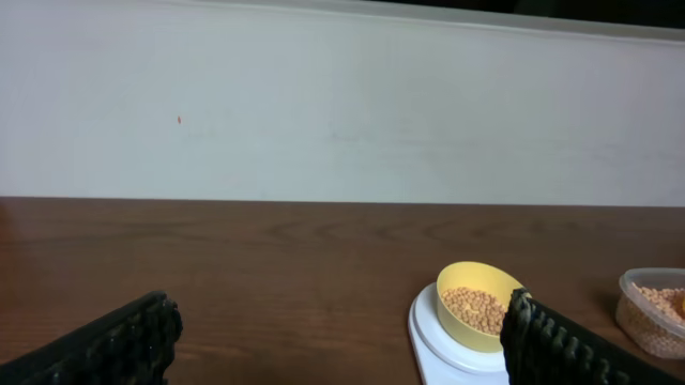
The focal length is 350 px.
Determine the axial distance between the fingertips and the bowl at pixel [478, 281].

29.9 cm

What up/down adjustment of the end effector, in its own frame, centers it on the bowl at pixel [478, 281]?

Down: 24.3 cm

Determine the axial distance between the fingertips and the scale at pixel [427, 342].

22.5 cm

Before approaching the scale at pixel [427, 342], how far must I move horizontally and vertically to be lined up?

Right: 9.9 cm and down: 27.3 cm

